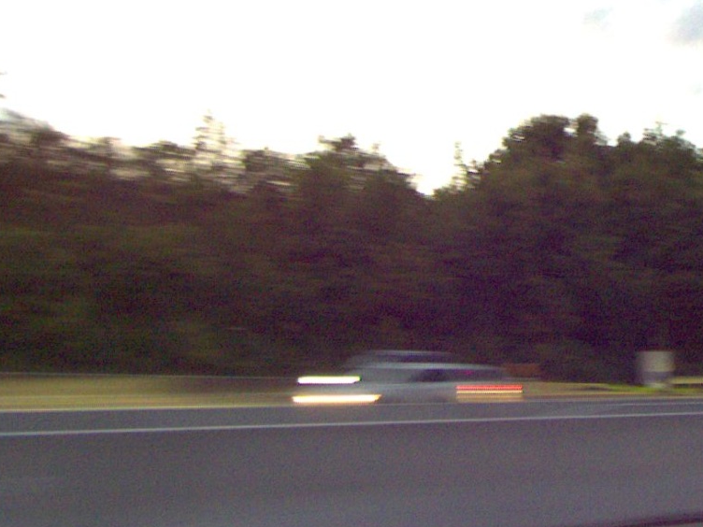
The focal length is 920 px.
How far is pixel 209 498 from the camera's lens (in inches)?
223

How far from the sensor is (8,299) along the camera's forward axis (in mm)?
33145

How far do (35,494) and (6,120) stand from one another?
135 feet

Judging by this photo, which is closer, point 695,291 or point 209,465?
point 209,465

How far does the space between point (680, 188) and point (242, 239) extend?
21362 mm

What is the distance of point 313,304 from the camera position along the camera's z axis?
127 ft

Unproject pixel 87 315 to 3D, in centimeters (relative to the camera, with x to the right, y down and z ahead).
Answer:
(-913, 184, 3434)

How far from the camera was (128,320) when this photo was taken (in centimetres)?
3501

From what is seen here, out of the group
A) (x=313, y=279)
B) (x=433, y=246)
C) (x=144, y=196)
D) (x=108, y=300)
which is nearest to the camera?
(x=108, y=300)

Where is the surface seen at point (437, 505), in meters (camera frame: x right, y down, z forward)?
(0.59, 1.59, 6.19)

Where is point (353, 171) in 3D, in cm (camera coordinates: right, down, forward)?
(24, -394, 4214)

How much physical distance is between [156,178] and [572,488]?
125 ft

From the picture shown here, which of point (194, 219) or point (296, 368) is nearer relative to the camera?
point (296, 368)

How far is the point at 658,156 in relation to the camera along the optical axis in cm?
4912

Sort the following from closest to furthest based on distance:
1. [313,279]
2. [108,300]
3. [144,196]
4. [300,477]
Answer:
[300,477], [108,300], [313,279], [144,196]

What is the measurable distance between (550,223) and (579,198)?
6.02 ft

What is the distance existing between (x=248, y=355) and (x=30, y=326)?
7.38 meters

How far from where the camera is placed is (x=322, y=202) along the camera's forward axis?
39.5 metres

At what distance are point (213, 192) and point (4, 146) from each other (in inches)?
334

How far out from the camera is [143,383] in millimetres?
31086

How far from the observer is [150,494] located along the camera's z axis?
18.2ft

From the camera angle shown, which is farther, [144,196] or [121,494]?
[144,196]

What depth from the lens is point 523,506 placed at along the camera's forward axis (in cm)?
637
